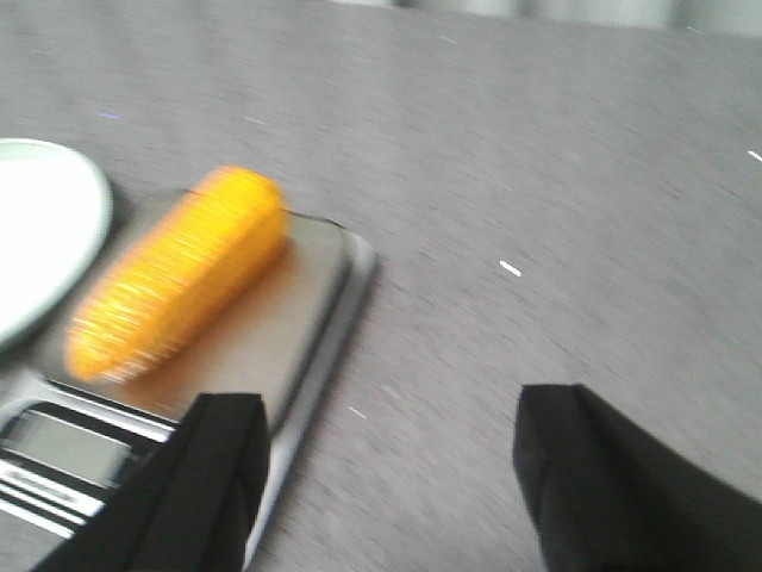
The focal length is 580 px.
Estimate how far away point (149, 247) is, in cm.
29.5
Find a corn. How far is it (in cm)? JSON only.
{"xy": [179, 274], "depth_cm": 28.7}
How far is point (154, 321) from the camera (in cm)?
28.1
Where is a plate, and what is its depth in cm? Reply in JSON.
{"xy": [42, 227], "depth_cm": 40.8}
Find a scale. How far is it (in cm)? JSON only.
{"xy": [298, 322], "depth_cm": 30.9}
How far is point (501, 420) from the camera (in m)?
0.306
